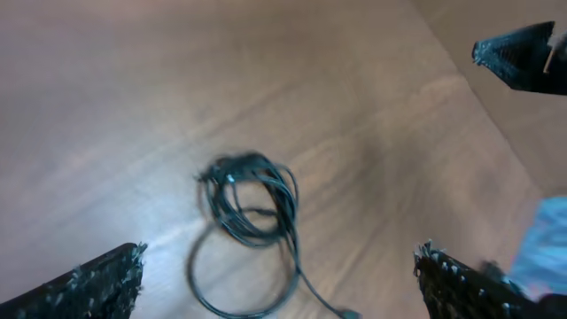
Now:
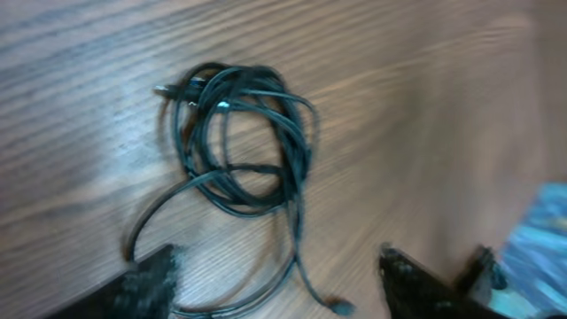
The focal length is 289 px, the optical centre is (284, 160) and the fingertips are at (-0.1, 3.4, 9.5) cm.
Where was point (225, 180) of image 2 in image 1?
[240, 218]
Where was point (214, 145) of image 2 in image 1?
[230, 201]
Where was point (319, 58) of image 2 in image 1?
[288, 139]
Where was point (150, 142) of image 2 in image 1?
[193, 205]
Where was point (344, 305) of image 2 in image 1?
[352, 313]
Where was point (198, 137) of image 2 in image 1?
[220, 198]
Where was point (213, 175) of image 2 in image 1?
[231, 215]
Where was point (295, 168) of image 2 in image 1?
[287, 211]
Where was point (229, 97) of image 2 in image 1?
[235, 173]
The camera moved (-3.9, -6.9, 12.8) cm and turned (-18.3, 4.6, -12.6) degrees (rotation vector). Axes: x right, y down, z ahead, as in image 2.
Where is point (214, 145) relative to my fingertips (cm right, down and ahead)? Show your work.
Match in image 1: (230, 201)
Lens distortion: small
Without the rotation = (230, 201) rotated by (18.3, -4.6, 12.6) degrees = (207, 93)
Shift in y = 93 - 145 = -52 px
Pixels from centre = 93 - 160 = -67 px
Depth = (focal length × move down - pixels from centre × move ahead) / shift = (289 × (-6.9) - (-67) × 12.8) / (-52) = (-1994.1 - (-857.6)) / (-52) = -1136.5 / (-52) = 21.9 cm
Right of the camera = (x - centre x) × depth / focal length = (214 - 284) × 21.9 / 289 = -5.3 cm
Down from the camera = (y - centre y) × depth / focal length = (145 - 160) × 21.9 / 289 = -1.1 cm
From the fingertips = (right, down, depth) - fingertips = (-5.3, -1.1, 21.9) - (-0.1, 3.4, 9.5) = (-5.2, -4.5, 12.4) cm
Between the fingers? no
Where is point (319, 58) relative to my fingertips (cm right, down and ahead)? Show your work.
Match in image 1: (288, 139)
Lens distortion: small
Without the rotation = (288, 139) rotated by (18.3, -4.6, 12.6) degrees = (280, 40)
Shift in x = 280 - 319 = -39 px
Pixels from centre = 280 - 284 = -4 px
Depth = (focal length × move right - pixels from centre × move ahead) / shift = (289 × (-3.9) - (-4) × 12.8) / (-39) = (-1127.1 - (-51.2)) / (-39) = -1075.9 / (-39) = 27.6 cm
Right of the camera = (x - centre x) × depth / focal length = (319 - 284) × 27.6 / 289 = 3.3 cm
Down from the camera = (y - centre y) × depth / focal length = (58 - 160) × 27.6 / 289 = -9.7 cm
From the fingertips = (right, down, depth) - fingertips = (3.3, -9.7, 27.6) - (-0.1, 3.4, 9.5) = (3.4, -13.1, 18.1) cm
Between the fingers? no
